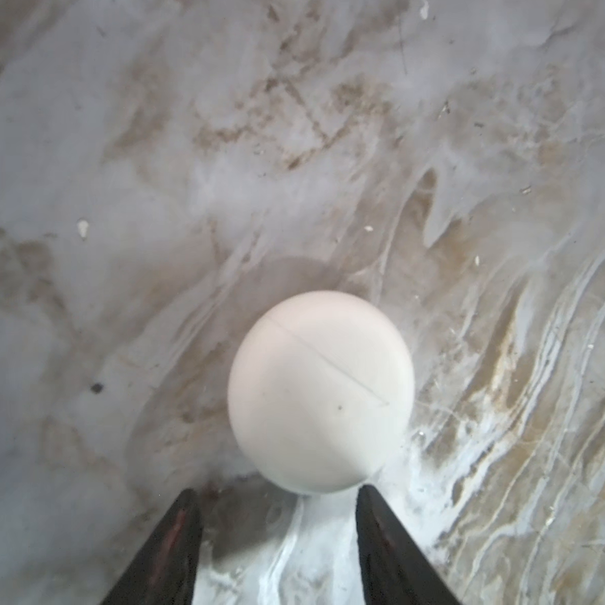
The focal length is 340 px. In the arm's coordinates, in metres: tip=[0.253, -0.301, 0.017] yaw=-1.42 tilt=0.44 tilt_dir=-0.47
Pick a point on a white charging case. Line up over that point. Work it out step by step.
White charging case: at (320, 389)
Spot straight below the gripper: (265, 494)
Offset right in the picture ≈ 0.009 m
Offset up in the picture ≈ 0.035 m
Picture right, in the arm's axes = (cos(yaw), sin(yaw)) = (cos(-1.42), sin(-1.42)) = (0.150, -0.989)
Picture up, in the arm's axes = (-sin(yaw), cos(yaw)) = (0.989, 0.150)
Move = offset right · picture right + offset up · picture up = 0.009 · (0.150, -0.989) + 0.035 · (0.989, 0.150) = (0.036, -0.004) m
New position = tip + move = (0.253, -0.301) + (0.036, -0.004) = (0.289, -0.305) m
Length of the move = √(0.036² + (-0.004)²) = 0.036 m
Lined up already (within 0.02 m)? 0.036 ≥ 0.02, so no
